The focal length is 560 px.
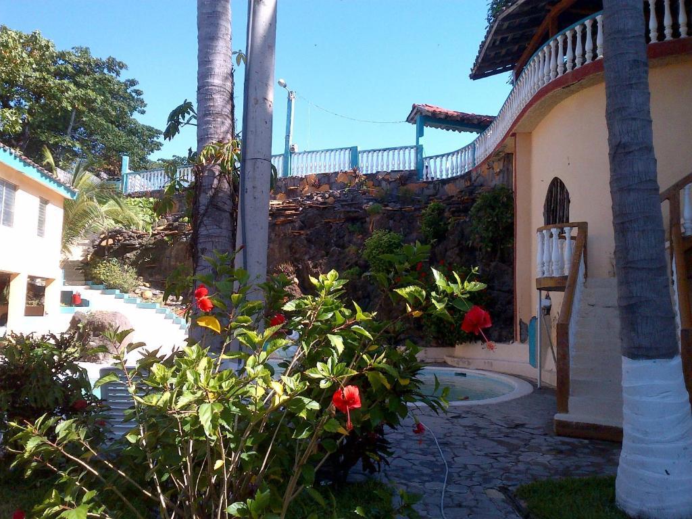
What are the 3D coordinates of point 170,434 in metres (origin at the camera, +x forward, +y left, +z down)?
(2.71, 0.85, 0.84)

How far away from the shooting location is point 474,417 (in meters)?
7.04

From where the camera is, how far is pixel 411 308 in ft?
9.37

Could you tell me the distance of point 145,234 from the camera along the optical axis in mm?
21406

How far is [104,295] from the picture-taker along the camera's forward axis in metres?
18.4

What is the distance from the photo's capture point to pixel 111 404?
4.96m

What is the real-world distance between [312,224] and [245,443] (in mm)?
15587

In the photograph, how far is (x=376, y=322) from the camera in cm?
301

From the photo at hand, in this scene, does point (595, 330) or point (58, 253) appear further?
point (58, 253)

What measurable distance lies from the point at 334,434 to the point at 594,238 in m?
7.04

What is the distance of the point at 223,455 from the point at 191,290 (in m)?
1.91

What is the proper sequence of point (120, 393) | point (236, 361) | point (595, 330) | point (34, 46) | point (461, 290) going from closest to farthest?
1. point (461, 290)
2. point (236, 361)
3. point (120, 393)
4. point (595, 330)
5. point (34, 46)

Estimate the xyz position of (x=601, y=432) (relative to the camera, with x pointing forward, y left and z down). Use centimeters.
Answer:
(571, -260, 177)

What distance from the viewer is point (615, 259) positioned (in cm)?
388

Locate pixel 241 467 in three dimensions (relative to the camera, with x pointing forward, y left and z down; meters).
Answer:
(2.83, 0.53, 1.05)

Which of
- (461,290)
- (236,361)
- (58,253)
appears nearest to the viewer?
(461,290)

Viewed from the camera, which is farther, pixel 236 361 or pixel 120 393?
pixel 120 393

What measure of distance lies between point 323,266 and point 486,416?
10.6 metres

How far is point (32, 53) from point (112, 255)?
33.7 ft

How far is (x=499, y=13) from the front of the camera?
11.7 meters

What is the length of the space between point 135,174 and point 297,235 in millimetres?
10616

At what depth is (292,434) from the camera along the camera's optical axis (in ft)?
9.02
